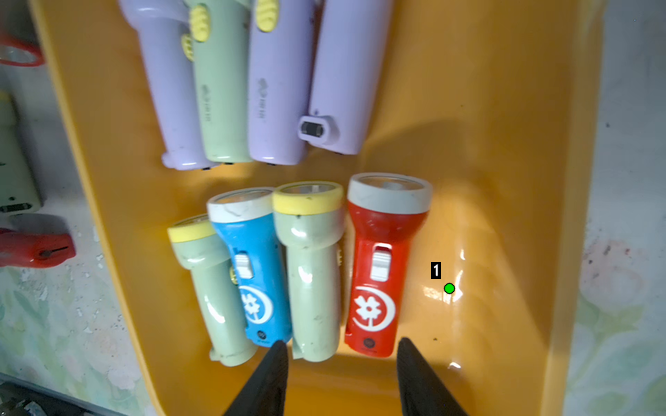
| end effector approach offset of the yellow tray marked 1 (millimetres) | 66 |
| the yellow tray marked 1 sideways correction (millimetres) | right 80 |
